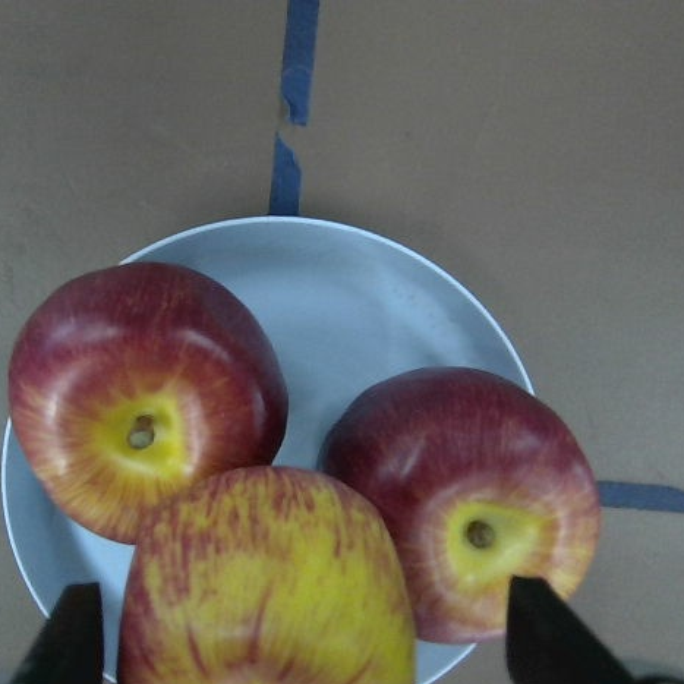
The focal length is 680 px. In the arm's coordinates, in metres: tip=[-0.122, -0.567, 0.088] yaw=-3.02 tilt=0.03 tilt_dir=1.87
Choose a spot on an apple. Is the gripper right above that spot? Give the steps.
Apple: at (148, 388)
Going straight down, the gripper lands at: (283, 478)
Gap right in the image ≈ -0.036 m
Gap up in the image ≈ 0.049 m
Image right, in the arm's axes = (cos(yaw), sin(yaw)) = (cos(-3.02), sin(-3.02)) = (-0.993, -0.121)
Image up, in the arm's axes = (-sin(yaw), cos(yaw)) = (0.121, -0.993)
Move = gap right * image right + gap up * image up = -0.036 * (-0.993, -0.121) + 0.049 * (0.121, -0.993) = (0.042, -0.044) m
Goal = tip + move = (-0.122, -0.567) + (0.042, -0.044) = (-0.080, -0.611) m
Length of the move = sqrt(0.042^2 + (-0.044)^2) = 0.061 m
Lined up (within 0.02 m)? 0.061 >= 0.02, so no
